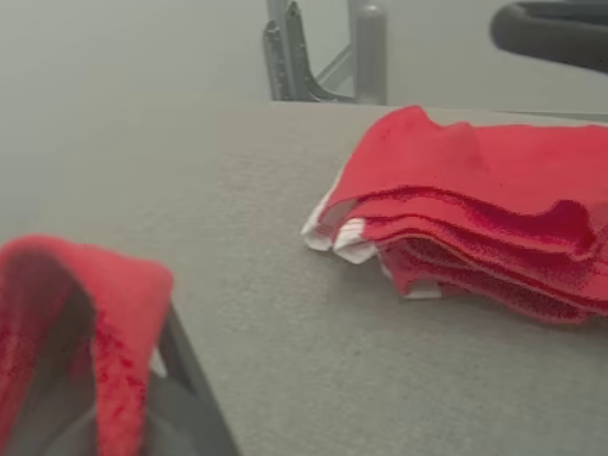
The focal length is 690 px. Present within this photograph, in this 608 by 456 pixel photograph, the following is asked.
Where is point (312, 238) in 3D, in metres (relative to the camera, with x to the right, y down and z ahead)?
(0.003, 0.006, 0.381)

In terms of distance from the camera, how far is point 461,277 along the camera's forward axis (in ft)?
1.080

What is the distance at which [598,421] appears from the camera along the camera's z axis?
0.289 metres

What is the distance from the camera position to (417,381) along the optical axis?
0.306 metres

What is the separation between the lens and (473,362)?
0.314 metres

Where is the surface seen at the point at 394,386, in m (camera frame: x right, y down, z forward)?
(0.036, 0.067, 0.303)

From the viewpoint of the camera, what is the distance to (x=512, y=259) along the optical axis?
12.01 inches

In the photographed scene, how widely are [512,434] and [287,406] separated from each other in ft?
0.280

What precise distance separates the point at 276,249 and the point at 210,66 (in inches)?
26.68

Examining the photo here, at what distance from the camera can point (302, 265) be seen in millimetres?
377

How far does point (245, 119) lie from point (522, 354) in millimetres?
303

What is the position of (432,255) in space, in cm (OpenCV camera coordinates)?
(5.4, 1.3, 32.5)

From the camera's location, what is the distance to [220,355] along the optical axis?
323 millimetres

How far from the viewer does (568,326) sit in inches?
12.94

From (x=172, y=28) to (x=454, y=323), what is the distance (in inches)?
27.85

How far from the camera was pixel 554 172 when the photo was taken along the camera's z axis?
0.359 meters

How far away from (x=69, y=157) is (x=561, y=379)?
639 mm
